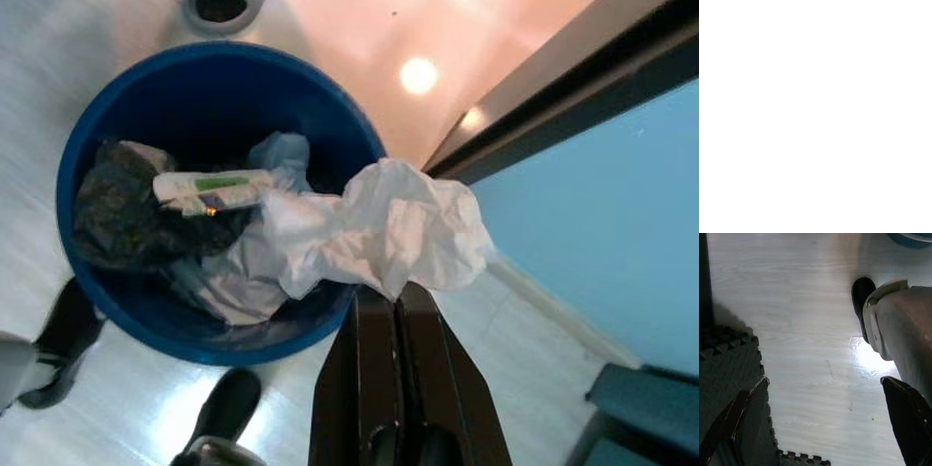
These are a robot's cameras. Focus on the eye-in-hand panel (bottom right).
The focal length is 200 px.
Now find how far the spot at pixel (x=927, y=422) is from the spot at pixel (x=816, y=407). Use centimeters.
65.8 cm
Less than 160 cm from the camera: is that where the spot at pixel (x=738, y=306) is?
yes
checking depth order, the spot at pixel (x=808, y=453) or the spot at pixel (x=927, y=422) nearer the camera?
the spot at pixel (x=927, y=422)
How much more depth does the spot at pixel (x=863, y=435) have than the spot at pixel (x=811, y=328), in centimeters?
10.6 cm
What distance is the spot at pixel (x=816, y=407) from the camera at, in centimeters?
70.7 cm
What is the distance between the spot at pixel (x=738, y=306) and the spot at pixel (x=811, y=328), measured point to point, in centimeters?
25.4 cm
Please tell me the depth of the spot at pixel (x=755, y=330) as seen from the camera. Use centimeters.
65.7 cm
